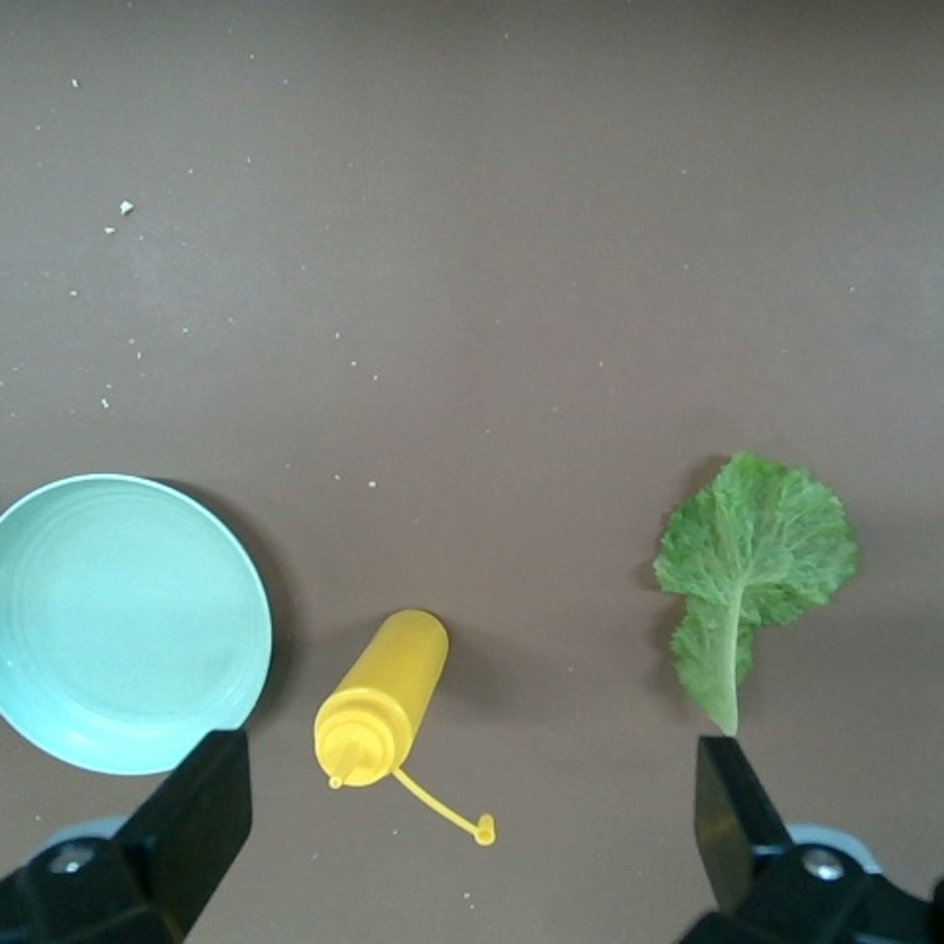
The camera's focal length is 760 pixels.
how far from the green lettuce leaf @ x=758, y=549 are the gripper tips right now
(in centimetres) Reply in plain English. I'd put it at 34.3 cm.
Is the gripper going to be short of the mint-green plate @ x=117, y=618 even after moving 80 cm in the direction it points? no
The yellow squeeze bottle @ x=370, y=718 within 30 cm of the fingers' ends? yes
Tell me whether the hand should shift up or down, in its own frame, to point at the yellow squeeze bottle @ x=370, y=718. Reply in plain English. The gripper should go down.
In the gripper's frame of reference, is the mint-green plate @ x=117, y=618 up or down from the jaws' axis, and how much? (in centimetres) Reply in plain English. Shift 7.4 cm down.
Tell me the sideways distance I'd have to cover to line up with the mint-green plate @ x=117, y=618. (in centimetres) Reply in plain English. My estimate is 26.0 cm left.
